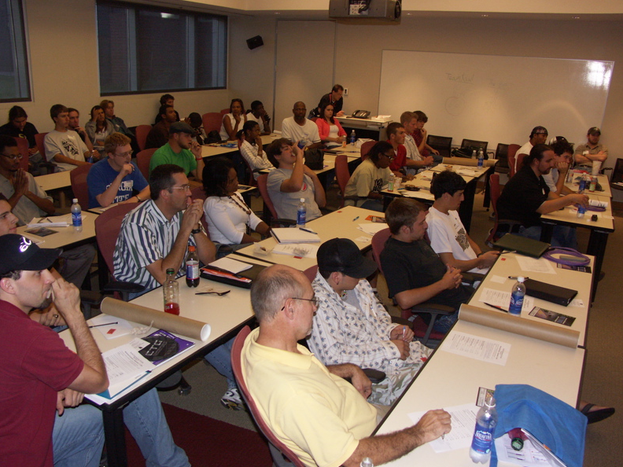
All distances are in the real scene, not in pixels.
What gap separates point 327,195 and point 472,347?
19.9ft

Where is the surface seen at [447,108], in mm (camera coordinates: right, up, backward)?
(2751, 2529, -10346)

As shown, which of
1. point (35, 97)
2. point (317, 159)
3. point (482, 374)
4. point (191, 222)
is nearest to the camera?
point (482, 374)

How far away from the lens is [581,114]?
9.34 meters

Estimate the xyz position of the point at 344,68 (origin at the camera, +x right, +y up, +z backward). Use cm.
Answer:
(73, 360, -1121)

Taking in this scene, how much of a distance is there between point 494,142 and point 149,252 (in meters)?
8.58

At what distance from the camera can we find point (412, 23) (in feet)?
33.8

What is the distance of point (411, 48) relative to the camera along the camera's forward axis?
34.3 feet

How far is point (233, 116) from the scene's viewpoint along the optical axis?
9384 millimetres

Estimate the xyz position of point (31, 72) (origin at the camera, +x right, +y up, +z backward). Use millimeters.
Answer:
(-4323, 2479, -7851)

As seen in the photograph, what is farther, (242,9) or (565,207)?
(242,9)

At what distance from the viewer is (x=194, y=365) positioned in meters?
3.75

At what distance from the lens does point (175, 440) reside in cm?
297

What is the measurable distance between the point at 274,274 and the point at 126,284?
1.49 metres

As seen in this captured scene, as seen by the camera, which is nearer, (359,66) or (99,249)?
(99,249)

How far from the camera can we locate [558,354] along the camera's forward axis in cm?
257

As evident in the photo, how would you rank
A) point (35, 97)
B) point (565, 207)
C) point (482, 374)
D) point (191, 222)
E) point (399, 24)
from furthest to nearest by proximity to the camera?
point (399, 24) → point (35, 97) → point (565, 207) → point (191, 222) → point (482, 374)

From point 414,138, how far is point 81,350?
291 inches

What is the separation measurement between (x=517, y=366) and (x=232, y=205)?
2478 mm

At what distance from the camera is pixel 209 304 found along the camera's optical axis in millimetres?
2885

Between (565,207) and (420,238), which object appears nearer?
(420,238)

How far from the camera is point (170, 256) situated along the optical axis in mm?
3103

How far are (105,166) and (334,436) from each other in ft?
12.3
